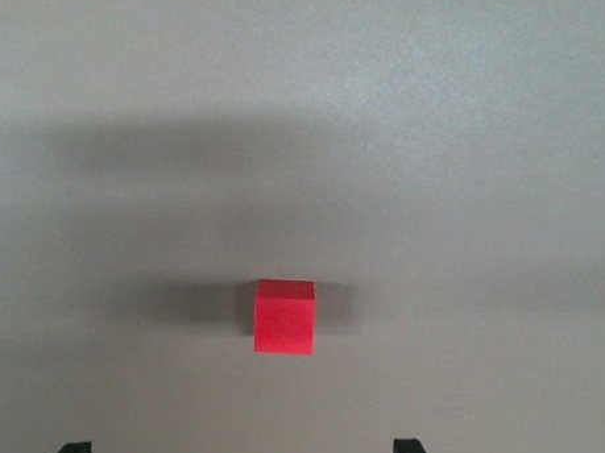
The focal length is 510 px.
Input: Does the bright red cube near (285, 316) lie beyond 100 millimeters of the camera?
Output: yes
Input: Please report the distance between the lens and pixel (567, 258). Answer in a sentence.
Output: Relative to the camera, pixel (567, 258) sits at a depth of 318 millimeters.
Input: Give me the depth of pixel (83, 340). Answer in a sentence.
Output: The photo places pixel (83, 340) at a depth of 327 millimeters.
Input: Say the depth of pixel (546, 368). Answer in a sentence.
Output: Seen from the camera, pixel (546, 368) lies at a depth of 333 millimeters.
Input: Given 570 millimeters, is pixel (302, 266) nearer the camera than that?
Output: yes
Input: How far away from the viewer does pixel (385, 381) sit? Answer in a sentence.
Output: From where the picture was taken, pixel (385, 381) is about 334 millimeters away.
